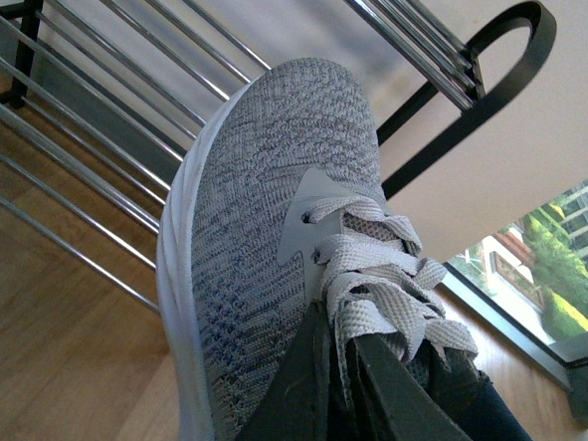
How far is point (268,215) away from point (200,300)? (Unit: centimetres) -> About 3.3 centimetres
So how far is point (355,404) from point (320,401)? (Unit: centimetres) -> About 1.2 centimetres
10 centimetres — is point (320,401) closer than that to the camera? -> Yes
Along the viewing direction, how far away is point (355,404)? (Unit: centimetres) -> About 7.2 centimetres
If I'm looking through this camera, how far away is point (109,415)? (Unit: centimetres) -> About 49.2 centimetres
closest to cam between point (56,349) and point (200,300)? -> Point (200,300)
